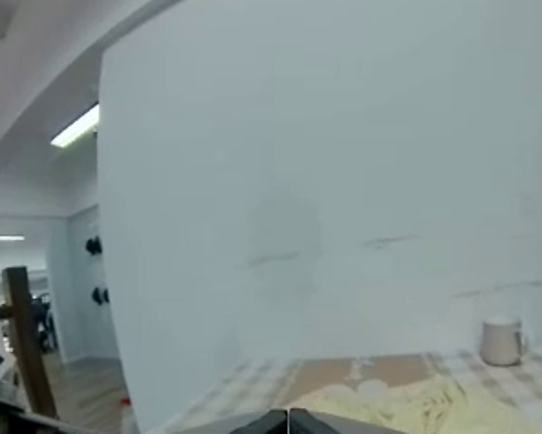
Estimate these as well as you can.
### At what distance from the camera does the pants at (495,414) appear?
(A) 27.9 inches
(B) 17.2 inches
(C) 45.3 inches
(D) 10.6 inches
D

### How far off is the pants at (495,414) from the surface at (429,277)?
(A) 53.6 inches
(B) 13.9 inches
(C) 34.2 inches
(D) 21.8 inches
B

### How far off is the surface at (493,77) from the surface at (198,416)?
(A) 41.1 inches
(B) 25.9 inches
A

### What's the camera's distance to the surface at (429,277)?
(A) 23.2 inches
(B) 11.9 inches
A

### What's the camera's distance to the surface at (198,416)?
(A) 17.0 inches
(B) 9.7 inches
A

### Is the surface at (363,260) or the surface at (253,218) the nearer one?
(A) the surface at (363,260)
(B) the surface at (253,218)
A

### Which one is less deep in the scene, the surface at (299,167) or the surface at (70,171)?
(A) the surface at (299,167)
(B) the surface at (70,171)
A

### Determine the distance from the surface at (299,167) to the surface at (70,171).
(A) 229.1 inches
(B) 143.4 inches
B

